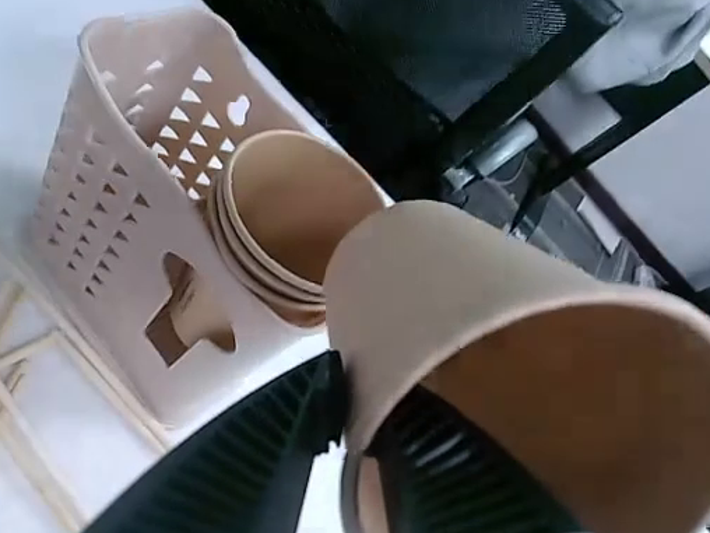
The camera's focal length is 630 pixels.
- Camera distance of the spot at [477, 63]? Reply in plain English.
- I'd say 692 millimeters.
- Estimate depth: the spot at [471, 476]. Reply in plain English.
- The spot at [471, 476] sits about 95 millimeters away.
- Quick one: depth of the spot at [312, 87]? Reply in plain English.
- Roughly 823 millimeters.
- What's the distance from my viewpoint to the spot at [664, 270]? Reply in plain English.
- Looks like 2178 millimeters.
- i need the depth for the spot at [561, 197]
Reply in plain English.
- About 2005 millimeters from the camera.
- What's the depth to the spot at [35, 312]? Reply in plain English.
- Roughly 343 millimeters.
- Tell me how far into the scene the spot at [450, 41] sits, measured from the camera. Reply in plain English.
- It's about 696 millimeters away.
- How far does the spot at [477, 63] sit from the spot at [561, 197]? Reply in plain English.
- My estimate is 1415 millimeters.
